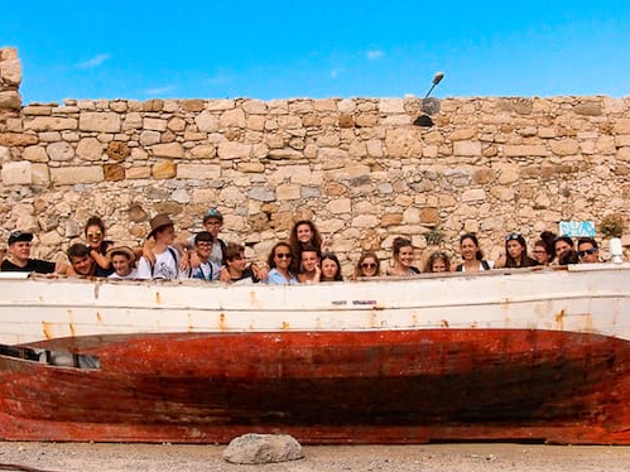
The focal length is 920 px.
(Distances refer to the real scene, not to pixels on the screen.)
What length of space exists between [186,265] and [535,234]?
4.58 metres

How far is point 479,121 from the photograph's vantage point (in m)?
10.0

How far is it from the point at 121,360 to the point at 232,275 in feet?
3.65

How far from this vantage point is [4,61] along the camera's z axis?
9.82 meters

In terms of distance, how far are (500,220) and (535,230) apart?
0.41 metres

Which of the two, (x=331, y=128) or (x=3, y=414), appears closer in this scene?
(x=3, y=414)

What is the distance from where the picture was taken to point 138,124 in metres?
9.79

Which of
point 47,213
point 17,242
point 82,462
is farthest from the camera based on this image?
point 47,213

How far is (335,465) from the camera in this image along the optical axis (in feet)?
18.6

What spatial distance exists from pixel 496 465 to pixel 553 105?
5.45m

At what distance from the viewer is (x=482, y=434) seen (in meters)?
6.31

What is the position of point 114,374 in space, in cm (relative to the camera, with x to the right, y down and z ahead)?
(-137, 95, 627)

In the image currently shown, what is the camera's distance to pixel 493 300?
5978mm

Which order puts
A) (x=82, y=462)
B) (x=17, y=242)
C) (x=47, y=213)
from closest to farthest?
(x=82, y=462), (x=17, y=242), (x=47, y=213)

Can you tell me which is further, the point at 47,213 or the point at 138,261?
the point at 47,213

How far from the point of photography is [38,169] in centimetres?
972

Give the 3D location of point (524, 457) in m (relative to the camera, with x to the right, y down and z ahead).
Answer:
(1.35, 1.43, 5.91)

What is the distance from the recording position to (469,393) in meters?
6.14

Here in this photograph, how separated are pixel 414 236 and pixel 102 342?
14.8 ft

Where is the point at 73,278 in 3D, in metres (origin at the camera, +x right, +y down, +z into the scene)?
(-1.65, 0.29, 6.25)

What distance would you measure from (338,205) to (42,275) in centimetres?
424

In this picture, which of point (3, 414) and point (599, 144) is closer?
point (3, 414)

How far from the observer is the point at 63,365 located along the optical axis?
6372 millimetres
